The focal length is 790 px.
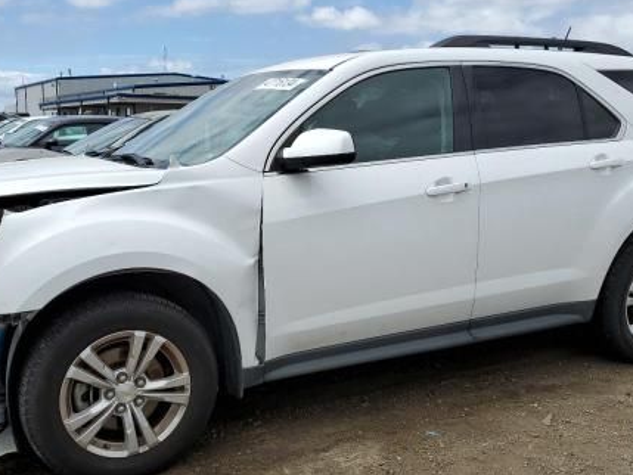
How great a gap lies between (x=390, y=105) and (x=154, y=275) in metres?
1.46

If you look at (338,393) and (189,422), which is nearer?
(189,422)

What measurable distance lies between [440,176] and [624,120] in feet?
4.48

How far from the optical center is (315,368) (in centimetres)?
369

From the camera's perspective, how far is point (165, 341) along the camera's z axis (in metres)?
3.27

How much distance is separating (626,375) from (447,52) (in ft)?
7.05

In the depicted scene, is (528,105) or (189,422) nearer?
(189,422)

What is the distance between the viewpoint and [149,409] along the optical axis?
3.37 metres

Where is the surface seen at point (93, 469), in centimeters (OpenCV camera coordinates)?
(-92, 96, 321)

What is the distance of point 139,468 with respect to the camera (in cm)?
331

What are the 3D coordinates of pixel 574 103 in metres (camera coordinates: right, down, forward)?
(1.42, -0.74, 4.47)

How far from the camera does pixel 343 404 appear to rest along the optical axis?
166 inches

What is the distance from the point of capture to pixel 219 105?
4250mm

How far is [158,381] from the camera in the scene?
10.8ft

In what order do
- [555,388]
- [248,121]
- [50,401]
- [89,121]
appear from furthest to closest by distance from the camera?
[89,121] → [555,388] → [248,121] → [50,401]

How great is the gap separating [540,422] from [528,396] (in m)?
0.37

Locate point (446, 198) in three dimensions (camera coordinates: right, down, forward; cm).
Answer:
(63, -19, 391)

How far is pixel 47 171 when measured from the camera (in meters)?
3.45

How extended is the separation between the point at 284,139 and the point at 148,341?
1.09m

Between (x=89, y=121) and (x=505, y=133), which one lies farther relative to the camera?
(x=89, y=121)

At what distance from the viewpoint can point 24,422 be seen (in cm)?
310

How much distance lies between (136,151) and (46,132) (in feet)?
26.2

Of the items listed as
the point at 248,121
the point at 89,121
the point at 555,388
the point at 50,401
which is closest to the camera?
the point at 50,401
